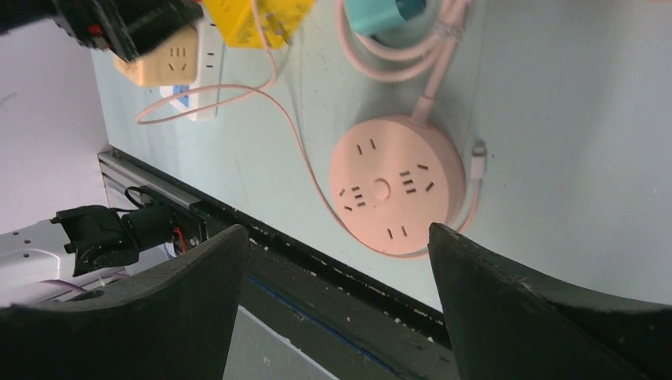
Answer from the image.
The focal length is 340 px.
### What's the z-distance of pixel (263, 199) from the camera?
0.388 meters, roughly.

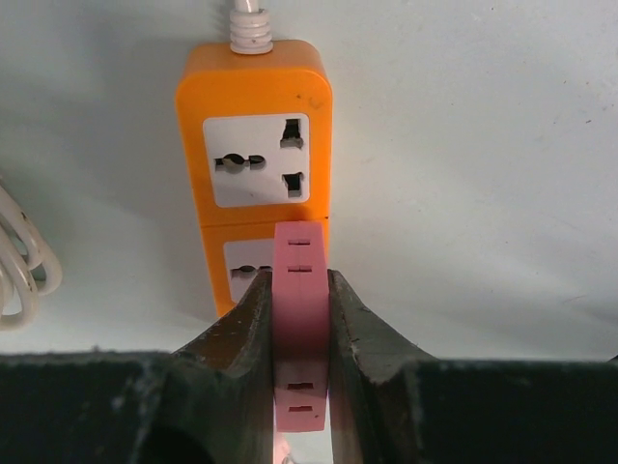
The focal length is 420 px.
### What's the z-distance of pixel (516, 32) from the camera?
0.153 meters, roughly.

